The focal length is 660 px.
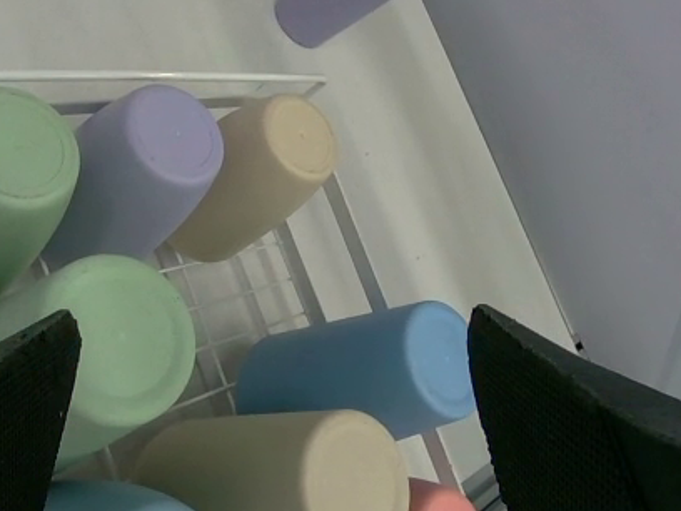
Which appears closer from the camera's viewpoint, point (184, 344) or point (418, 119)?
point (184, 344)

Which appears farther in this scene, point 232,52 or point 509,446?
point 232,52

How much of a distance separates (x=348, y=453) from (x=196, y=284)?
21.9 cm

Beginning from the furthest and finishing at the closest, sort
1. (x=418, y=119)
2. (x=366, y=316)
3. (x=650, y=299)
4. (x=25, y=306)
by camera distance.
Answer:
(x=650, y=299), (x=418, y=119), (x=366, y=316), (x=25, y=306)

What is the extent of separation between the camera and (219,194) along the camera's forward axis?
35.6cm

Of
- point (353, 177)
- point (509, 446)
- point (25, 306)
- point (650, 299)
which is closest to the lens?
point (509, 446)

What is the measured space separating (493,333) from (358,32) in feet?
2.015

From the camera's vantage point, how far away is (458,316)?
348 millimetres

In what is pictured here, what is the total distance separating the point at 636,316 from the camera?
80.8cm

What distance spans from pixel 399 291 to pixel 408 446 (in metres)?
0.135

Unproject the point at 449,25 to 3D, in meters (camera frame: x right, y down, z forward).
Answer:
(0.146, -0.309, 0.889)

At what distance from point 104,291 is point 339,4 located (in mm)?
429

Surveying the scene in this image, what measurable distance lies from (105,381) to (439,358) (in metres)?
0.173

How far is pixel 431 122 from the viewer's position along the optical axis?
2.401ft

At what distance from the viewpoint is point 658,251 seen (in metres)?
0.779

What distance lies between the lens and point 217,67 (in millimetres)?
537

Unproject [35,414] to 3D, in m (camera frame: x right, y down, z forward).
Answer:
(-0.057, 0.030, 0.118)

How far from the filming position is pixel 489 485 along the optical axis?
597 mm

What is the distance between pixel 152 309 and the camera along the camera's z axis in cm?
22.9

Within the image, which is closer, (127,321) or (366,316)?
(127,321)

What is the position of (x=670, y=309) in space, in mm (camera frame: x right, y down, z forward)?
(374, 61, 784)

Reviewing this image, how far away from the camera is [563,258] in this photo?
0.852 meters

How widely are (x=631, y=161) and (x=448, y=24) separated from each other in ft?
0.979
